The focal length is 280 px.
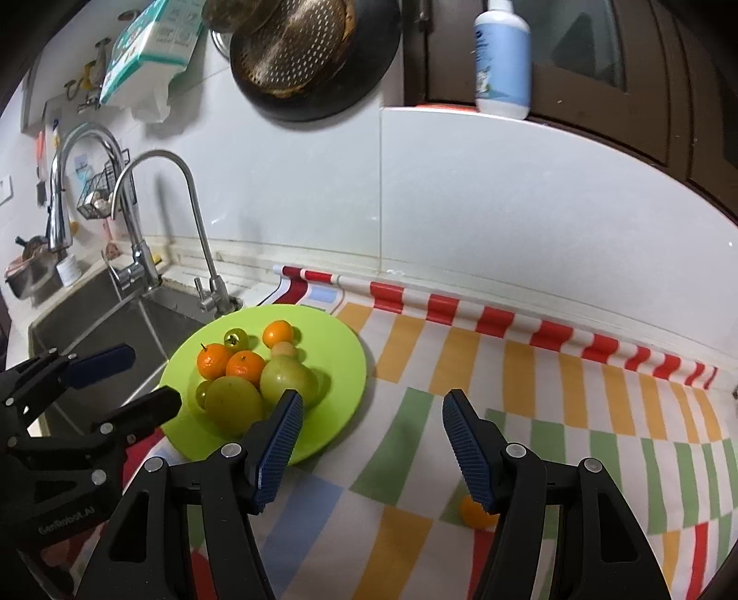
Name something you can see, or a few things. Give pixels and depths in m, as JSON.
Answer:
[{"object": "striped cloth", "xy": [554, 383], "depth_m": 0.257}]

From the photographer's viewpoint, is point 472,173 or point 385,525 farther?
point 472,173

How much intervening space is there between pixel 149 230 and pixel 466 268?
2.434 ft

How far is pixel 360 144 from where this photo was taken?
0.276 metres

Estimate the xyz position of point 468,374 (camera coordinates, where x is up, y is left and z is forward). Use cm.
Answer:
(-5.7, -9.8, 27.7)

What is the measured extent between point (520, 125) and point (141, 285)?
73.1cm

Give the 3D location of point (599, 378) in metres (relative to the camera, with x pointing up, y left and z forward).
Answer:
(-0.072, -0.271, 0.254)

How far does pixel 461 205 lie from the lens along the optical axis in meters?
0.276

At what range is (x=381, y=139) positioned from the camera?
26.4 cm

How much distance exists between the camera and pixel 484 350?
30.3 centimetres

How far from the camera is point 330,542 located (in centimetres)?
14.9

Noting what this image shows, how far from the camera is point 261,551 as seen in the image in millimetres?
137

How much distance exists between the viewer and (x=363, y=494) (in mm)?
181

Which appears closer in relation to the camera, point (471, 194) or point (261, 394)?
point (261, 394)

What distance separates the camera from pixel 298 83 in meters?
0.215

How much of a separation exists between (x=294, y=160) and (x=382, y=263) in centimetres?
17.8

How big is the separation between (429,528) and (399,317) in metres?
0.246

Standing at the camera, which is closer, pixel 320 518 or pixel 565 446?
pixel 320 518
